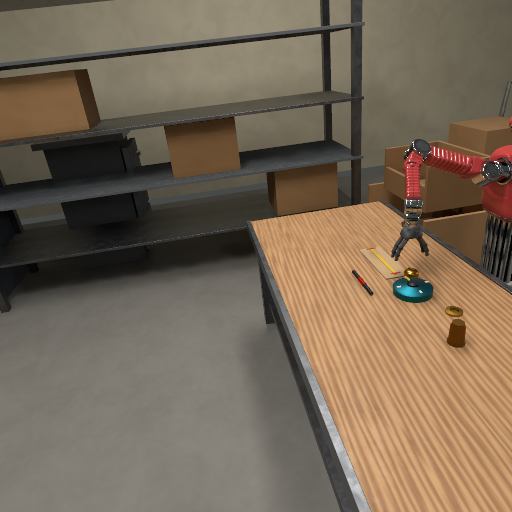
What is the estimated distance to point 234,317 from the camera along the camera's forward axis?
329.6 cm

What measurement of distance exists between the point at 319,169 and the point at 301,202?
0.348 meters

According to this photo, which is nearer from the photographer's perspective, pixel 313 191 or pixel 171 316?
pixel 171 316

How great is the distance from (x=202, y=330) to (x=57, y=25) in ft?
15.510

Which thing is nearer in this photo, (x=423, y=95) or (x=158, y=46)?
(x=158, y=46)

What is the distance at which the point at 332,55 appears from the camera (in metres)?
6.002

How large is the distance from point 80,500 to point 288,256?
1.627m

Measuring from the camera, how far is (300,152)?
402.4cm

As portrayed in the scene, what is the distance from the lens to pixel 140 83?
18.908 feet

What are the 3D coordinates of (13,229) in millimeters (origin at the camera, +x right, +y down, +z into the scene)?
(-2532, -277, 4240)

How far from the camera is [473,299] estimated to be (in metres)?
1.734

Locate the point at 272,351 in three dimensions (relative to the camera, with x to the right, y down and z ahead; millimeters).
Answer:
(117, 675, 2870)

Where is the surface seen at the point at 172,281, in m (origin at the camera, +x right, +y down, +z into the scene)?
(-0.814, 0.249, 3.958)

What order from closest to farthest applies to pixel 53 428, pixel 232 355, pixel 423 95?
pixel 53 428 < pixel 232 355 < pixel 423 95

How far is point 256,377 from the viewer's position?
265.5 cm

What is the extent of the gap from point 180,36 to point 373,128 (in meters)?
3.240

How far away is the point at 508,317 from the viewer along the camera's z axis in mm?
1602

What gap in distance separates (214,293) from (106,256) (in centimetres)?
148.6

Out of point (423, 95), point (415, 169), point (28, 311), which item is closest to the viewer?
point (415, 169)

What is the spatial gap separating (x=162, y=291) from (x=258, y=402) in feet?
5.588

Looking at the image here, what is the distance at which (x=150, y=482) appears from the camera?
2.062m

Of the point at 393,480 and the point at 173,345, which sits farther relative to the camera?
the point at 173,345

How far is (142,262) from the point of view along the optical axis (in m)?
4.420
